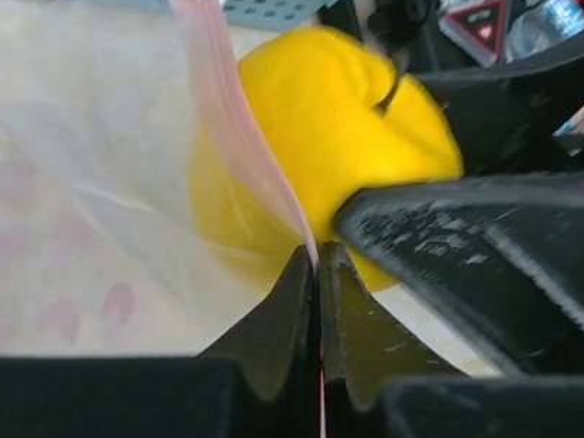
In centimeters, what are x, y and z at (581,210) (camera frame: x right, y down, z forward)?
(6.9, -0.2, 14.3)

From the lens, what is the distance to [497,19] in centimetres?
47.4

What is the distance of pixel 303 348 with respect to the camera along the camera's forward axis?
89mm

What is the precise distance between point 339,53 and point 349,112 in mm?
19

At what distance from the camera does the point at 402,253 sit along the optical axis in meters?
0.148

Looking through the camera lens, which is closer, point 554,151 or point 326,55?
point 326,55

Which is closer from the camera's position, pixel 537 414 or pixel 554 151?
pixel 537 414

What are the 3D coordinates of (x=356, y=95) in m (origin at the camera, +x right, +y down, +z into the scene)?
(0.017, -0.032, 0.156)

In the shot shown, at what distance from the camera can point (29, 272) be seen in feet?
1.091

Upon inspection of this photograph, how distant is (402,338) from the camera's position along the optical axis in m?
0.090

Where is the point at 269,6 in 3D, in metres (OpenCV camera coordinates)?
(-0.015, -0.138, 0.396)

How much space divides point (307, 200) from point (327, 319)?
0.172 feet

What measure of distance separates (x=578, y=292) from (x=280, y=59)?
3.82 inches

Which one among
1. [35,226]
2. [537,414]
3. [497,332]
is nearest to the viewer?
[537,414]

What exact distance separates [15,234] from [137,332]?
0.083 metres

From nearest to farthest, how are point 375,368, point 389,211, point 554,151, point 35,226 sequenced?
point 375,368
point 389,211
point 554,151
point 35,226

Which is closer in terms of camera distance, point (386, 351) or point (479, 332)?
point (386, 351)

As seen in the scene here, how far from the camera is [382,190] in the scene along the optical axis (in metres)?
0.143

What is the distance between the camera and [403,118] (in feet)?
0.539

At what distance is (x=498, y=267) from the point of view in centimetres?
15.1

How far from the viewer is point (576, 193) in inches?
5.54

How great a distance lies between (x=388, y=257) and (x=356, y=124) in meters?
0.033
